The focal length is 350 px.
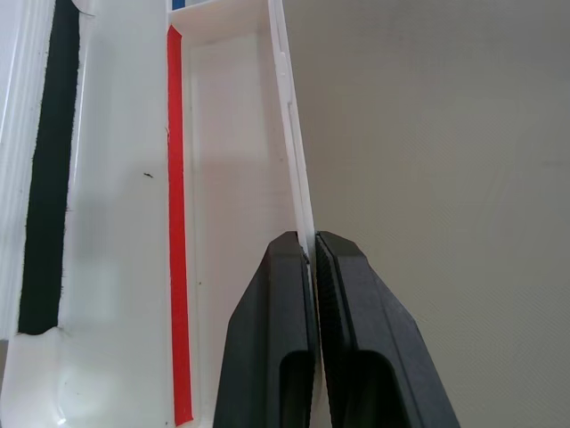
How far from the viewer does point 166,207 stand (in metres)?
0.124

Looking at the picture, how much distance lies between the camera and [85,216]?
0.398 feet

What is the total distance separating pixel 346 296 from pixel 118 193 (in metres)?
0.092

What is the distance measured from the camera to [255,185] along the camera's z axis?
0.127 metres

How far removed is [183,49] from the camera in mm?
146

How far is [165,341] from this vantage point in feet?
0.365

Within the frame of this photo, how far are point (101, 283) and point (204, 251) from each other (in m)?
0.035

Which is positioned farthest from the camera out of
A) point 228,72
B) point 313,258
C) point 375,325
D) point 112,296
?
point 228,72

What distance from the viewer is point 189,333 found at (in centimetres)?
11.3

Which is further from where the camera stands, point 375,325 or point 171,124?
point 171,124

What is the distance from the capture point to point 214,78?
5.68 inches

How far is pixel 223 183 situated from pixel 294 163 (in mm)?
37

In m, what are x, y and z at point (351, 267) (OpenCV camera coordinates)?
(0.014, 0.011, 0.073)

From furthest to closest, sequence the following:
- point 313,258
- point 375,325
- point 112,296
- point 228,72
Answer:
point 228,72, point 112,296, point 313,258, point 375,325

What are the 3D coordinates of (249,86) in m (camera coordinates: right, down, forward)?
(-0.014, -0.052, 0.141)

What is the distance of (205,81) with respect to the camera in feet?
0.473

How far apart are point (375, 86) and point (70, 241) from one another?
130mm

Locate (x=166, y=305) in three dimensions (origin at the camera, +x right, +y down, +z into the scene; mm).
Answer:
(-38, 30, 115)

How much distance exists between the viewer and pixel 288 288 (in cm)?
6.8

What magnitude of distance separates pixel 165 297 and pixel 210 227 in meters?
0.027

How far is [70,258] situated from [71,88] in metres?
0.065

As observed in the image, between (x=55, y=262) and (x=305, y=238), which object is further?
(x=55, y=262)

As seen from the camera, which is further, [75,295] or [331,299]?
[75,295]
